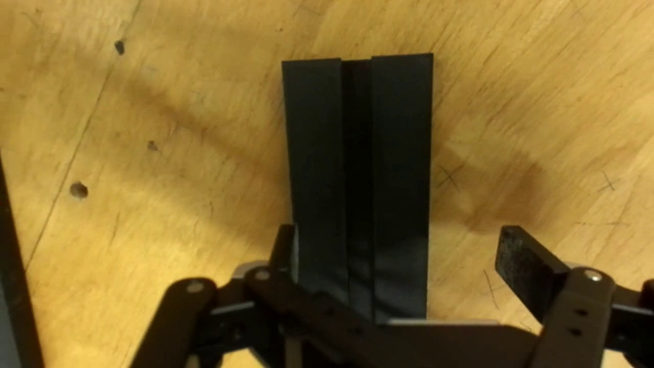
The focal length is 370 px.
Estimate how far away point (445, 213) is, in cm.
18.7
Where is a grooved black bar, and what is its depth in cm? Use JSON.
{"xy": [402, 73], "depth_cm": 15.6}
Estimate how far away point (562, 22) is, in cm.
16.1
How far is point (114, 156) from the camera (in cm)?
19.0
